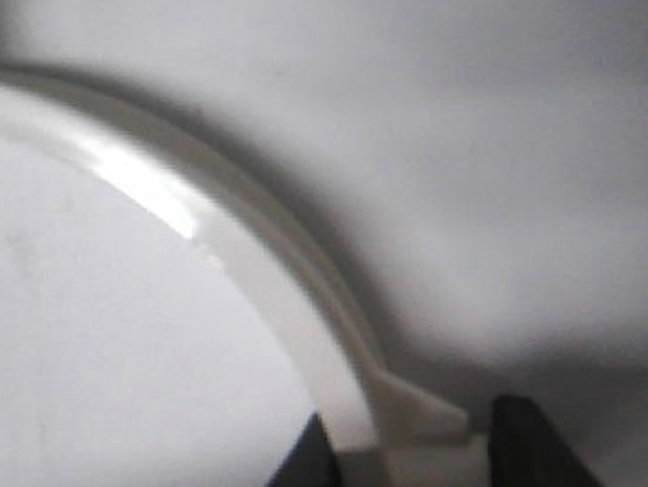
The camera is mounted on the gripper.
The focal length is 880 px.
Find the depth of the surface at 58,442. (Unit: centimeters) Answer in JSON. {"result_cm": 13.9}
I want to know how far the surface at 121,178 is from the camera. (Unit: centimeters) Answer in JSON. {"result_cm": 11.0}
What's the range from the camera to the surface at 510,257? (Unit: centimeters) Answer in JSON. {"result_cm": 12.5}
